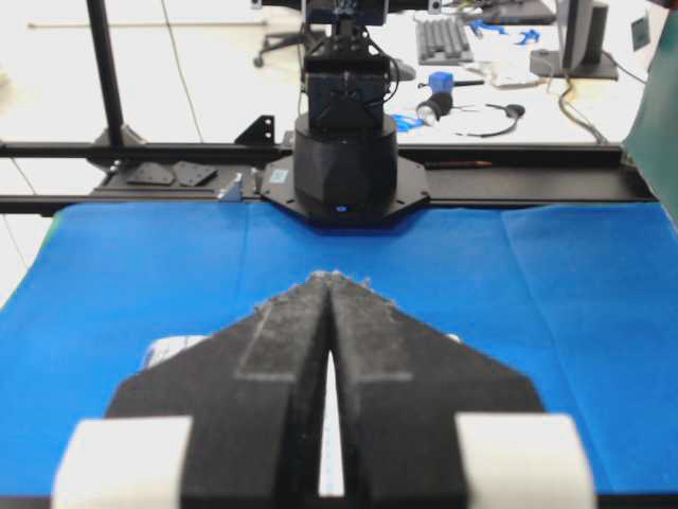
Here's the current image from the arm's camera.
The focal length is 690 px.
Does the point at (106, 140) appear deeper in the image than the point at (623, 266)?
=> Yes.
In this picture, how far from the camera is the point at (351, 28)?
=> ~661 mm.
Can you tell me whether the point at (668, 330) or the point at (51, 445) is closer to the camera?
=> The point at (51, 445).
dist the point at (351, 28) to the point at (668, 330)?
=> ~405 mm.
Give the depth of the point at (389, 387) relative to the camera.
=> ~82 mm.
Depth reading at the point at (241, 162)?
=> ~892 mm.
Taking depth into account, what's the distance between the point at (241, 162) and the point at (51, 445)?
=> ~485 mm.
